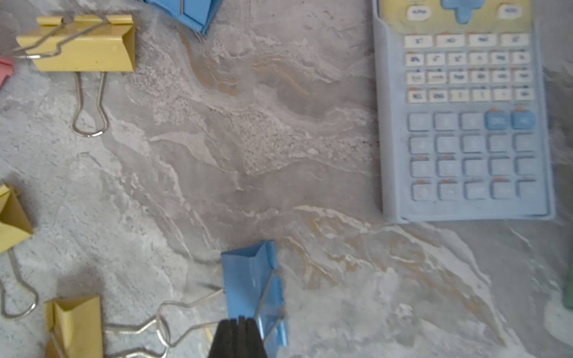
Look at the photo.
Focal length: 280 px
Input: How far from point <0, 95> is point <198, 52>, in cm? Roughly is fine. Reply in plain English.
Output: Somewhere around 11cm.
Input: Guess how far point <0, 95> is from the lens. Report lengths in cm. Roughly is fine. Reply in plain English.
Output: Close to 13cm.
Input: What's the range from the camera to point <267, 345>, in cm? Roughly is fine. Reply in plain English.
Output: I'd estimate 14cm.
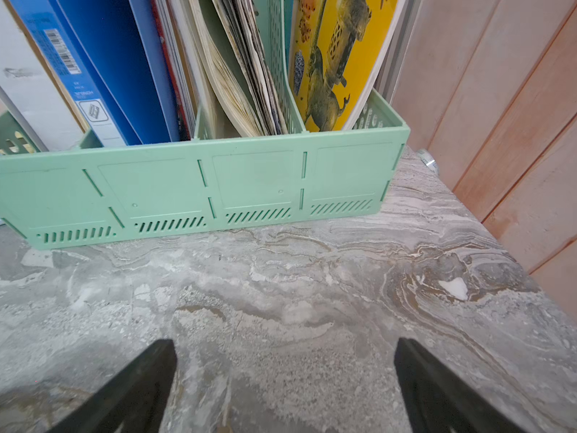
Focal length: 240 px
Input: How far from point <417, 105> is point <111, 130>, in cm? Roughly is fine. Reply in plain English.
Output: Somewhere around 40cm.
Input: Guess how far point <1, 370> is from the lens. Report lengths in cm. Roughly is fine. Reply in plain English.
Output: Close to 16cm.
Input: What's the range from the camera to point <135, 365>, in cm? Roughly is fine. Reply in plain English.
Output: I'd estimate 7cm.
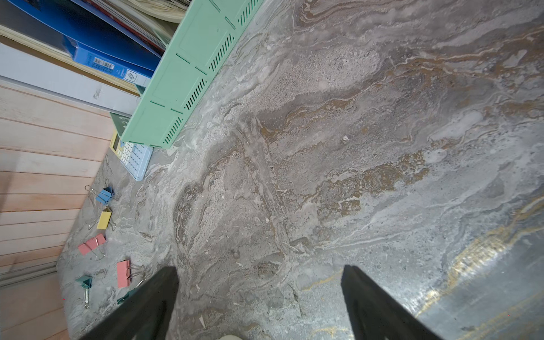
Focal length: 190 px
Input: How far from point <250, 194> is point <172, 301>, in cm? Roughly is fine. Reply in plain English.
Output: Somewhere around 21cm.
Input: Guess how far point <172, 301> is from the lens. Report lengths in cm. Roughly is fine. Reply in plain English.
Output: Close to 9cm.
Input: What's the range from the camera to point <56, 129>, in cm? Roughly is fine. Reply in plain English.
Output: I'd estimate 47cm.
